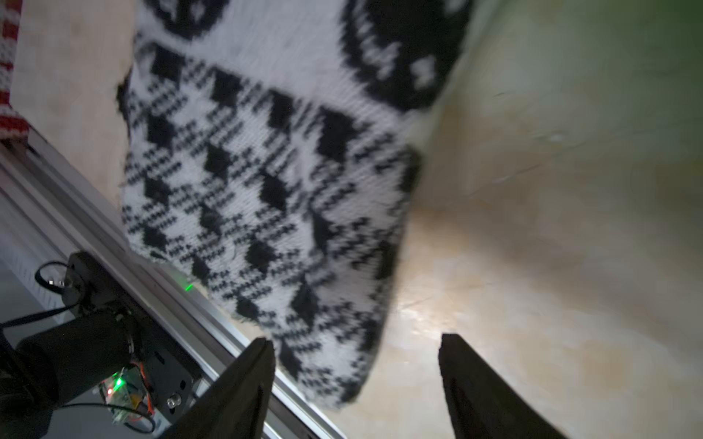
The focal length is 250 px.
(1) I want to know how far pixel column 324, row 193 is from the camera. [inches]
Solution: around 4.6 inches
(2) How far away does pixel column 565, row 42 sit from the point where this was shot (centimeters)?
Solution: around 12.9 centimeters
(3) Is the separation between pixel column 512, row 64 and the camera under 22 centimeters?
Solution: yes
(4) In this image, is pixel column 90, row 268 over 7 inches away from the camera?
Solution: yes
